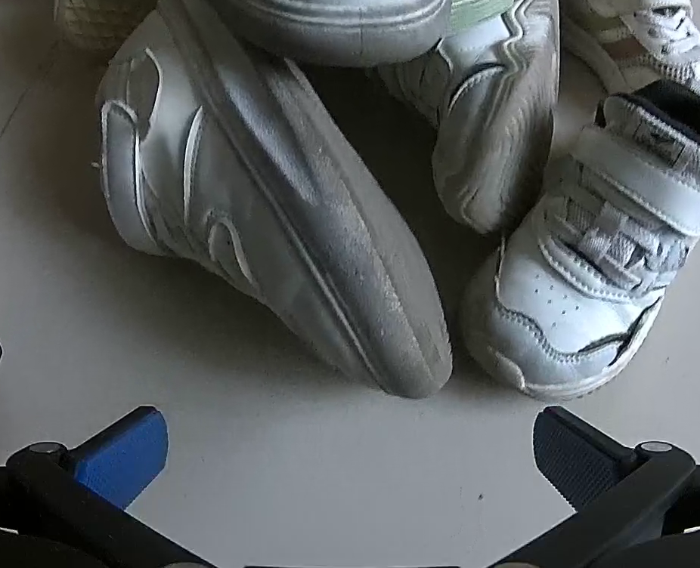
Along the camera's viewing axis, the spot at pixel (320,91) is 29 cm out.
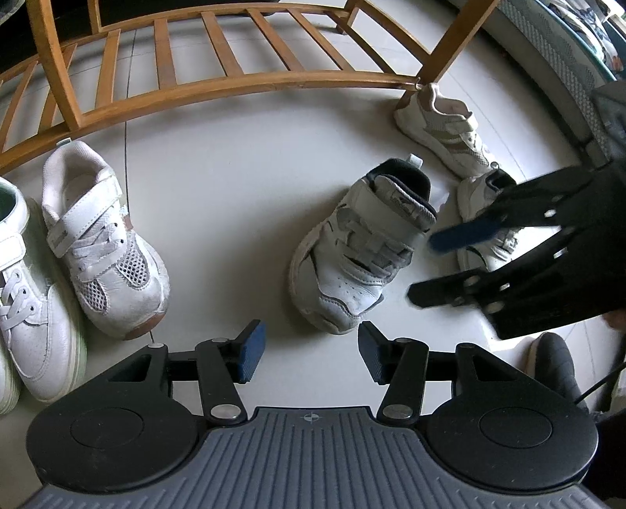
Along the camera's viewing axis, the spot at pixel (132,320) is 17 cm out.
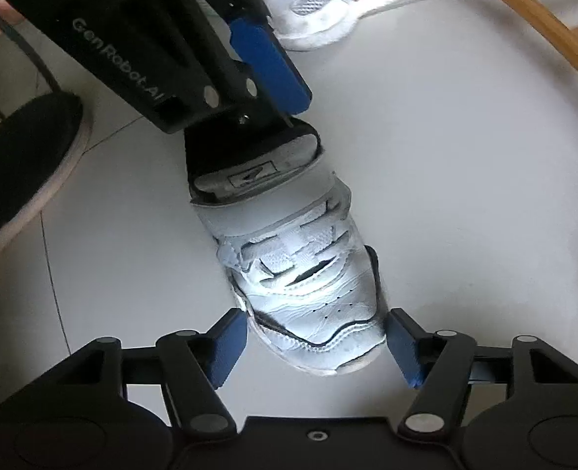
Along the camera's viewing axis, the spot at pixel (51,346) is 23 cm out.
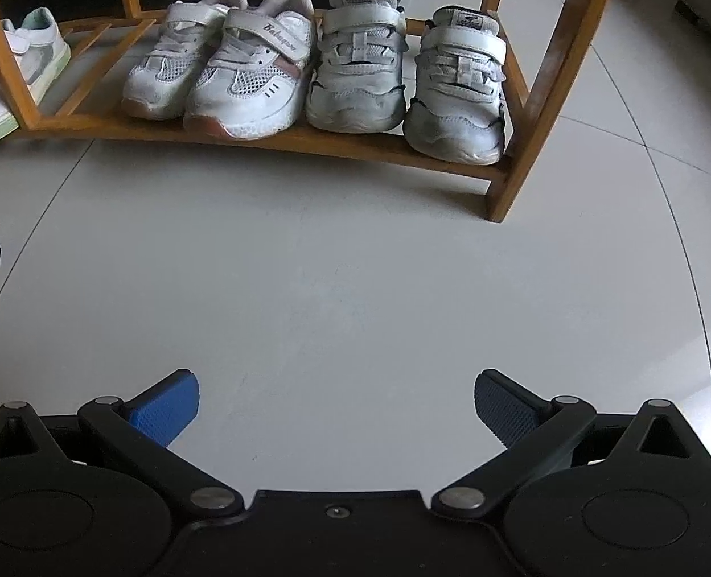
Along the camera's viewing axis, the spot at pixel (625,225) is 35 cm out.
